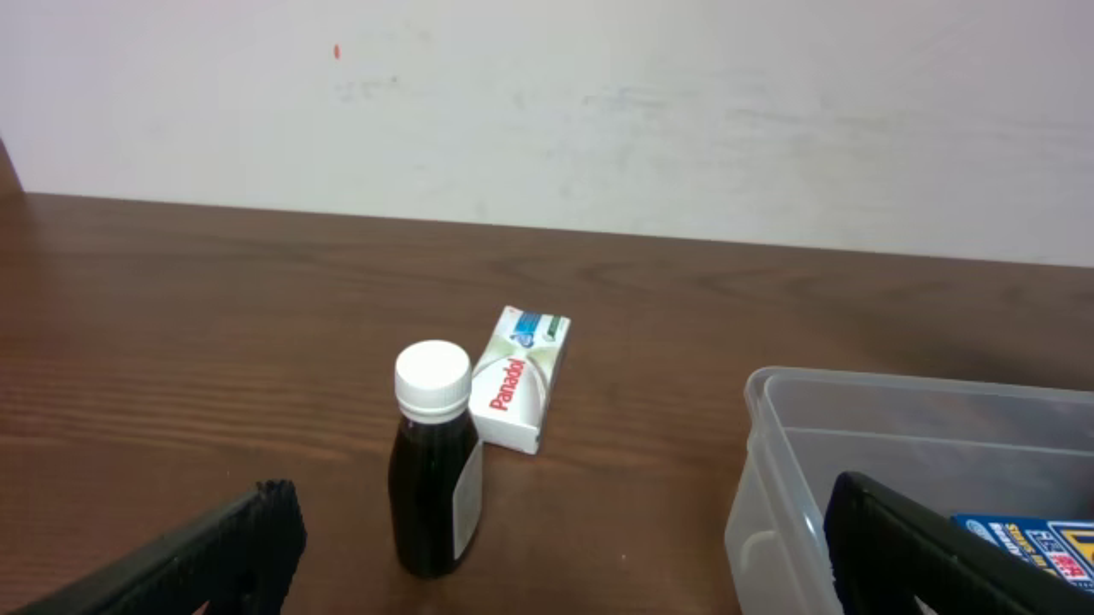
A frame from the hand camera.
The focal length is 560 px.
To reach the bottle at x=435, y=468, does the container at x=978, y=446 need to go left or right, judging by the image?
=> left
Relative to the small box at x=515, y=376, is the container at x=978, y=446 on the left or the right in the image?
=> right
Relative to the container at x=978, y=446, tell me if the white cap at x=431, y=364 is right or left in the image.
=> left
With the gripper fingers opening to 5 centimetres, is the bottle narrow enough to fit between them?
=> Yes
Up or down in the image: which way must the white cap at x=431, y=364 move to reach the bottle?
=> down
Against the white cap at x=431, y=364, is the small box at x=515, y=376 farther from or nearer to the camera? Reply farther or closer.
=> farther
